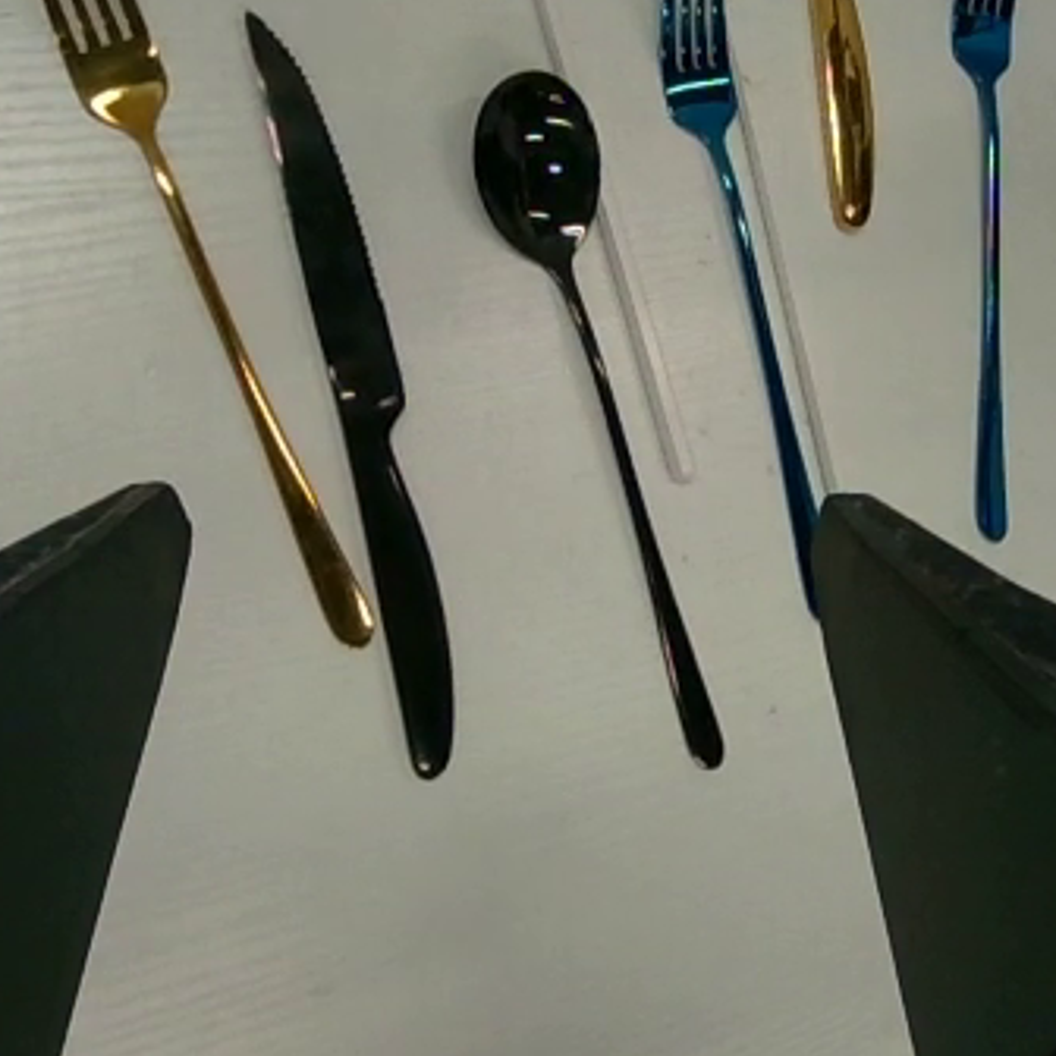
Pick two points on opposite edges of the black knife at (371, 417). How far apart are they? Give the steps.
Real size: about 19.9 cm
Edges: (291, 56), (448, 758)
Size in pixels = sqrt((448 - 291)^2 + (758 - 56)^2) = 719 px
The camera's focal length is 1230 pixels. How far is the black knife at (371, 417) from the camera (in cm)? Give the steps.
Distance = focal length * real size / size in pixels = 1230 * 19.9 / 719 = 34.0 cm
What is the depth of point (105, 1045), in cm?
30.6
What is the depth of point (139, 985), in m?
0.309
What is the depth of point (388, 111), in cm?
35.1
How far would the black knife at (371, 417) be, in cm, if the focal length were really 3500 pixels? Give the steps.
Distance = focal length * real size / size in pixels = 3500 * 19.9 / 719 = 96.9 cm
